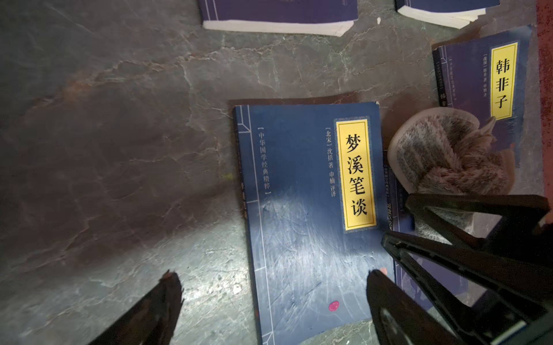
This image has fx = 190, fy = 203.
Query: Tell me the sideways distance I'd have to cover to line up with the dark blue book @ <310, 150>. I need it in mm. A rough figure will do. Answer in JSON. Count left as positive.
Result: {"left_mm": -31}
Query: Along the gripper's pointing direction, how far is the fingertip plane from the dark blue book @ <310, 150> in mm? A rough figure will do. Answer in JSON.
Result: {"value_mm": 98}
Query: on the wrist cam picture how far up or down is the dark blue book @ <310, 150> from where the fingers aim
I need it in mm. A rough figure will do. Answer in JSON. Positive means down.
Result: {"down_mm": -26}
